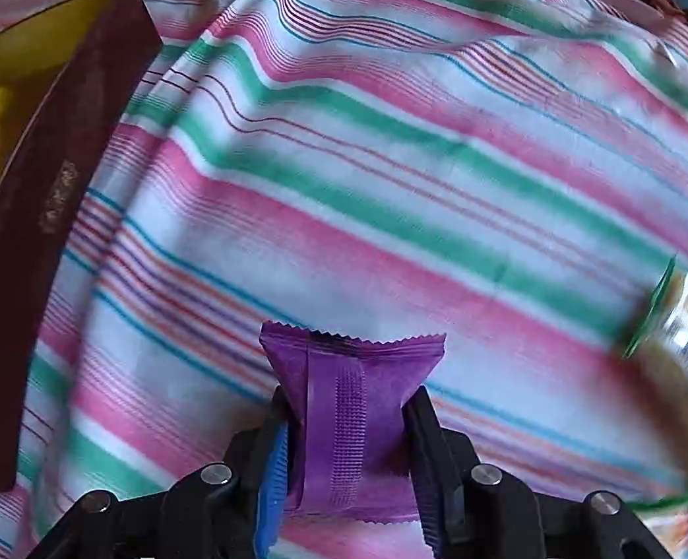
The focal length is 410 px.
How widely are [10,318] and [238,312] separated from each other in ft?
0.38

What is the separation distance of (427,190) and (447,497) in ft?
0.41

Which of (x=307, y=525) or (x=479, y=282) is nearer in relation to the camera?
(x=307, y=525)

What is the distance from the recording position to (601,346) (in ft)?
0.46

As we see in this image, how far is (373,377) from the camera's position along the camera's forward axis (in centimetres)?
10.3

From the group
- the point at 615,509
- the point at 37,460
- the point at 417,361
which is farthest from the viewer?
the point at 37,460

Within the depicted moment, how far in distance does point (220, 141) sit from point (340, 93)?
0.204 feet

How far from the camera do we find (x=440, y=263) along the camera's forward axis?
15.5 centimetres

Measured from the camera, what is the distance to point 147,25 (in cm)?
20.0

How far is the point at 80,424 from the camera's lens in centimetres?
12.7

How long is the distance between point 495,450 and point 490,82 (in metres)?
0.18

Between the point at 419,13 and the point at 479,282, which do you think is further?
the point at 419,13

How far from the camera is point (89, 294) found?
0.16 m

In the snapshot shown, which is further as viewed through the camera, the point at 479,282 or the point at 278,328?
the point at 479,282

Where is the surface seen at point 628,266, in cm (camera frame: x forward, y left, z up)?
(15.3, -13.1, 0.7)

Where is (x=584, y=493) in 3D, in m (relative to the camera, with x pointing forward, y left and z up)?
(0.121, -0.093, -0.083)

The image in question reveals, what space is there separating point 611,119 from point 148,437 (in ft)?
0.91

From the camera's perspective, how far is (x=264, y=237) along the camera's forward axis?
0.16 meters

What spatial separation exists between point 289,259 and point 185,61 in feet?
0.46

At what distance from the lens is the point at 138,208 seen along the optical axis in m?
0.16

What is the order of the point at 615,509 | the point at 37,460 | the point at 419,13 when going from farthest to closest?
the point at 419,13
the point at 37,460
the point at 615,509

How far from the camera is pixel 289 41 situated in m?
0.21

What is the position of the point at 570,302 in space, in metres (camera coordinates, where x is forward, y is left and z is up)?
(0.149, -0.093, -0.009)
